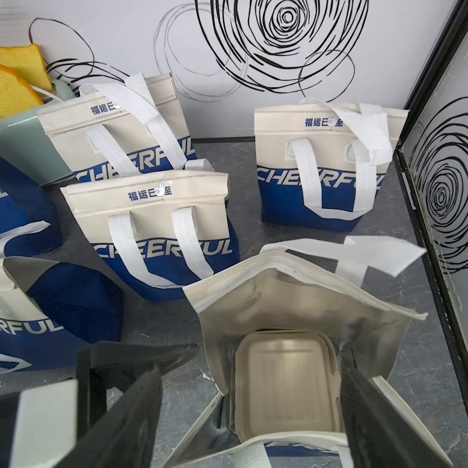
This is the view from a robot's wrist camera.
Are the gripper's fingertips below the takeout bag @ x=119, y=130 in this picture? Yes.
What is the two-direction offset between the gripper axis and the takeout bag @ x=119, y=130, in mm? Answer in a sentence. To center the takeout bag @ x=119, y=130 on the tool axis, the gripper moves 207 mm to the left and 39 mm up.
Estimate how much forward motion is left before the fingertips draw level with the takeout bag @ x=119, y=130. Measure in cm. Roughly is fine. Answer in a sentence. The takeout bag @ x=119, y=130 lies ahead of the gripper tips, along the gripper axis, by 36 cm.
